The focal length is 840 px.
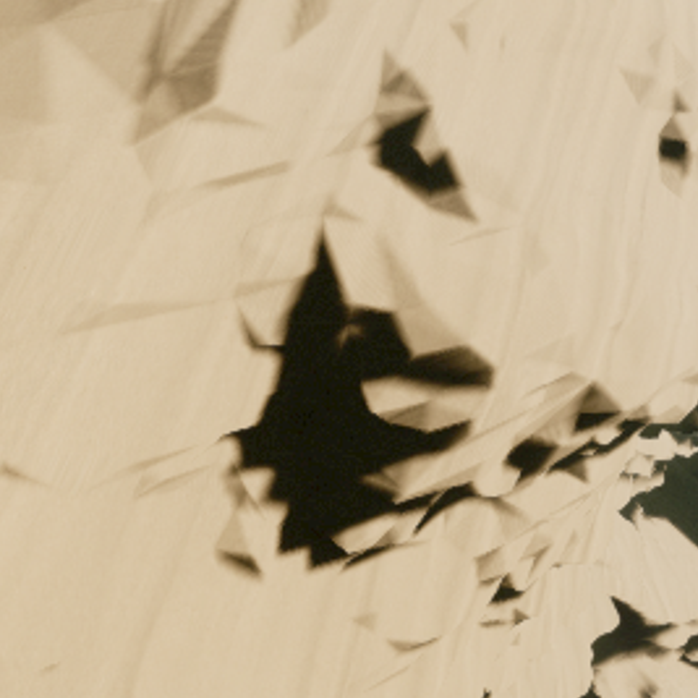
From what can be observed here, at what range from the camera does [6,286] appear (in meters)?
9.26

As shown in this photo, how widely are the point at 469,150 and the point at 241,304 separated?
385 cm

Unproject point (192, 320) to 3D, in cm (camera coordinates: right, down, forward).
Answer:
(-186, -48, 1136)

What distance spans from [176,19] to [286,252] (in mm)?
3282

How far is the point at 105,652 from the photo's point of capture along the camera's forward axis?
11757 millimetres

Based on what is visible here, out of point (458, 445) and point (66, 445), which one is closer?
point (66, 445)

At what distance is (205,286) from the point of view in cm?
1114

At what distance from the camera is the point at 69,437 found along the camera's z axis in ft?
35.1

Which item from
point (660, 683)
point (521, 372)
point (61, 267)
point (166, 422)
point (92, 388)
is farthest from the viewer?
point (660, 683)

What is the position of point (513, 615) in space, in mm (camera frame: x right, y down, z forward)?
(3535, 5292, 18230)

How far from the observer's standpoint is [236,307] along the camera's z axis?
11.9 metres

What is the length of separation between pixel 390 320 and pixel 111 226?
4087 millimetres

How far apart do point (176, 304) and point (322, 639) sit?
5682 mm

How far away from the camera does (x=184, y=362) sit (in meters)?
11.6

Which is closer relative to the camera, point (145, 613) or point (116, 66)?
point (116, 66)

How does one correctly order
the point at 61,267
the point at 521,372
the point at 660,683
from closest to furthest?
the point at 61,267 < the point at 521,372 < the point at 660,683

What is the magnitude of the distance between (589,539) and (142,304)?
10953mm

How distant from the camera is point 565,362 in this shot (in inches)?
513

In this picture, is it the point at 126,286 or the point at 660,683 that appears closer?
the point at 126,286

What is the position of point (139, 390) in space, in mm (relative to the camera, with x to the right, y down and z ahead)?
(-2369, 360, 11141)

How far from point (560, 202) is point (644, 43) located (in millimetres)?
3610

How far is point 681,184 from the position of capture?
581 inches

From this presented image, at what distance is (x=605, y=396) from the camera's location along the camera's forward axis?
535 inches
